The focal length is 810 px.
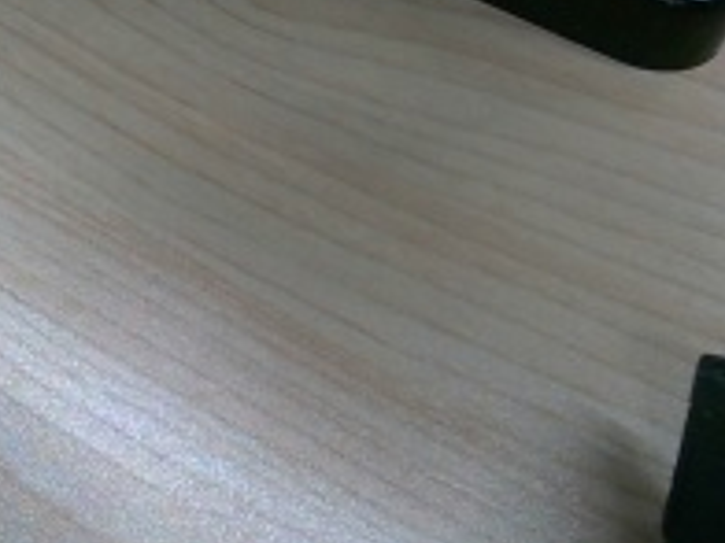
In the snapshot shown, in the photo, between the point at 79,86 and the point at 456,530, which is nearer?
the point at 456,530

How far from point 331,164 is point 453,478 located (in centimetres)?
5.0

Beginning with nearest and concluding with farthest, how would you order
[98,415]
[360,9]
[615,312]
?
[98,415], [615,312], [360,9]

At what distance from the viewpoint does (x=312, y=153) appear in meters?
0.124

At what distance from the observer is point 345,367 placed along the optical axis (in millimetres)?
106

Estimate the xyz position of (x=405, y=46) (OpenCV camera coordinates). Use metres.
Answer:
(0.006, -0.037, 0.138)

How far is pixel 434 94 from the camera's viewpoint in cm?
13.3

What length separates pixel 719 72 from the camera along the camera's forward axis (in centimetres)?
14.5

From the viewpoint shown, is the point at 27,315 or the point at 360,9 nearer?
the point at 27,315

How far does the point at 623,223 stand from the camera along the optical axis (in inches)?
4.92

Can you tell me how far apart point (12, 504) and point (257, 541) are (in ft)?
0.097

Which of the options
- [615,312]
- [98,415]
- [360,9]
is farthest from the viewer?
[360,9]

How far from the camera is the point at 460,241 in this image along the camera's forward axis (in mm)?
119

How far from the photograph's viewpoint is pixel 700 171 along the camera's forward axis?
0.133 m

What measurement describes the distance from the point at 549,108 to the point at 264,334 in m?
0.060

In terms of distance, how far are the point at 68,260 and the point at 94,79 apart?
0.112 ft

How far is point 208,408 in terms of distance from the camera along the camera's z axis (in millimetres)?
100

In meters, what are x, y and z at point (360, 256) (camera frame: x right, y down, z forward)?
(-0.001, -0.002, 0.115)

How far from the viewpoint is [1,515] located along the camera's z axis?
0.289 ft

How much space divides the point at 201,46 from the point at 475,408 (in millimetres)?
73

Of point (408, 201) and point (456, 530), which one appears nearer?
point (456, 530)

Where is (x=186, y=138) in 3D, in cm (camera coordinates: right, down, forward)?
(-2.7, -2.0, 12.2)
